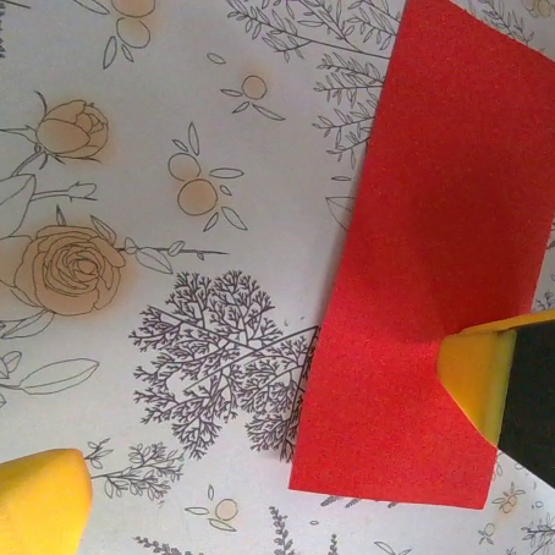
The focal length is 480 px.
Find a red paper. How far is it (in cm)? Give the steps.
Location: (462, 176)
Edges: (383, 499), (495, 31)
Apparent size = √((495 − 383)² + (499 − 31)²) = 481 px
Actual size ≈ 19.9 cm
Distance = focal length × actual size / apparent size = 480 × 19.9 / 481 = 19.9 cm
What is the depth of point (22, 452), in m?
0.132
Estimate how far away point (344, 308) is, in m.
0.173
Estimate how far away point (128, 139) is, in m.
0.142
